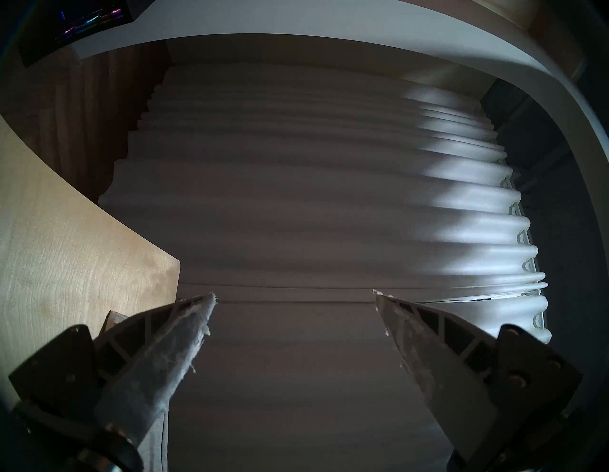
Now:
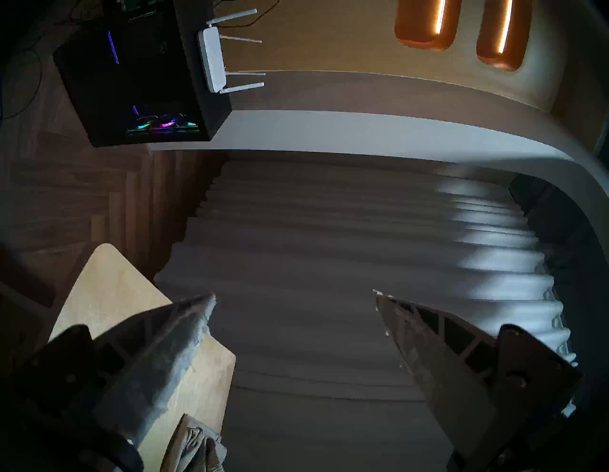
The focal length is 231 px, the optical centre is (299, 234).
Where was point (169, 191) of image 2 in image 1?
[103, 102]
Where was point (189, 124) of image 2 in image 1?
[114, 11]
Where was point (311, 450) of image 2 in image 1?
[278, 355]
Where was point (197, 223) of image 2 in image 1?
[139, 137]
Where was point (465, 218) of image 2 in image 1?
[433, 127]
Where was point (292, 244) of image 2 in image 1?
[248, 152]
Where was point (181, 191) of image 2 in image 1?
[117, 102]
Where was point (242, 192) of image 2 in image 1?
[188, 98]
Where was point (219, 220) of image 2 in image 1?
[163, 131]
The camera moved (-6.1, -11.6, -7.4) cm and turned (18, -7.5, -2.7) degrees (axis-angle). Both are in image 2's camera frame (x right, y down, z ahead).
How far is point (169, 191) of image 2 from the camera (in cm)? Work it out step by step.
Same point in image 1: (103, 102)
Lens distortion: too large to triangulate
Estimated depth ≈ 143.5 cm
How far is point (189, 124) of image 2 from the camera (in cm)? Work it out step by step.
Same point in image 1: (114, 11)
Lens distortion: too large to triangulate
Estimated depth ≈ 74.3 cm
